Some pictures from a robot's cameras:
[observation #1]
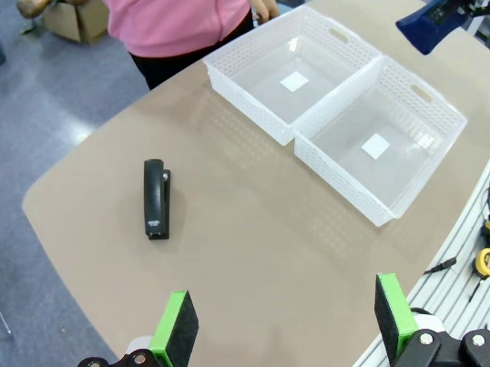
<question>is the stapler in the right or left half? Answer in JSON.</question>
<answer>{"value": "left"}</answer>
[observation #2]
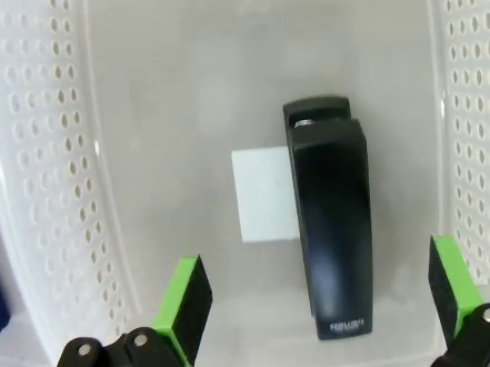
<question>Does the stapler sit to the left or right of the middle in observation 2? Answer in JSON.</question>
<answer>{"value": "right"}</answer>
